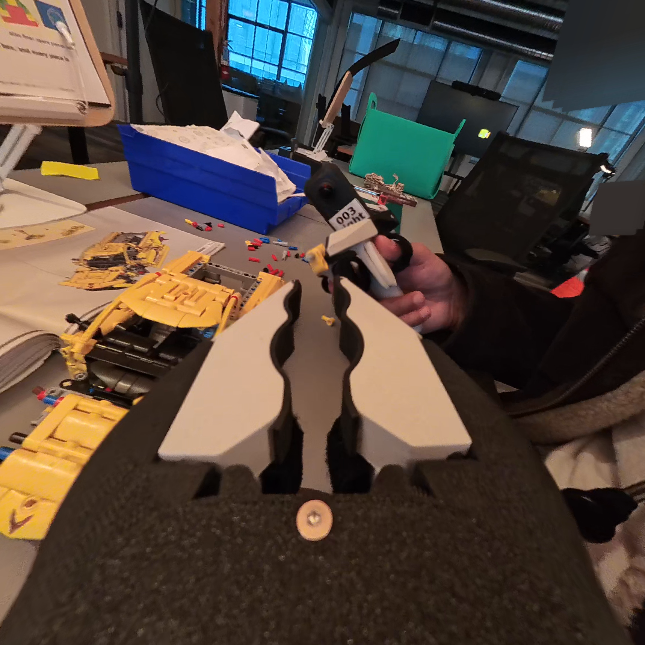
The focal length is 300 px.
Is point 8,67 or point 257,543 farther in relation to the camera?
point 8,67

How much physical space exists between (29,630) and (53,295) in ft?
1.015

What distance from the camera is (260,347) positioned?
0.092 m

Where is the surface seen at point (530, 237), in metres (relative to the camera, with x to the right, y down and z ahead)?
(0.693, -0.285, 0.996)

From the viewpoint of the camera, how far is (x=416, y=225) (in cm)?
89.0

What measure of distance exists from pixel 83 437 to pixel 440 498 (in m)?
0.180

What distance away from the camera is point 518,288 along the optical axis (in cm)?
34.4

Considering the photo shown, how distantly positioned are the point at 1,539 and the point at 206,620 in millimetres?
190

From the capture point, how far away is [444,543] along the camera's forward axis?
49mm

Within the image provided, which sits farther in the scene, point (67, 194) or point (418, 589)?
point (67, 194)

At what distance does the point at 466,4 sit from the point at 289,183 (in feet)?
19.273

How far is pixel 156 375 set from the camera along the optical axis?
7.66 inches

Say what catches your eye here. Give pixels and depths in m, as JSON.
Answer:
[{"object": "green bag", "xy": [402, 151], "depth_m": 1.222}, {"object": "blue bin", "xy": [203, 186], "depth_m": 0.501}, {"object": "half-built yellow Lego car", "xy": [180, 300], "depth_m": 0.223}, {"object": "open instruction book", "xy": [39, 273], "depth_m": 0.291}, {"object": "stand", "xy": [12, 153], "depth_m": 0.372}]

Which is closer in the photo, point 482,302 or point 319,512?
point 319,512

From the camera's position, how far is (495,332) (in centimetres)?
33.0

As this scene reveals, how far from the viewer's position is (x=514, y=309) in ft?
1.094

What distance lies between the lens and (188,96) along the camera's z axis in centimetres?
116.9

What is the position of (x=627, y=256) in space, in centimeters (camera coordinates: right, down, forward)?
(26.1, -5.7, 25.7)
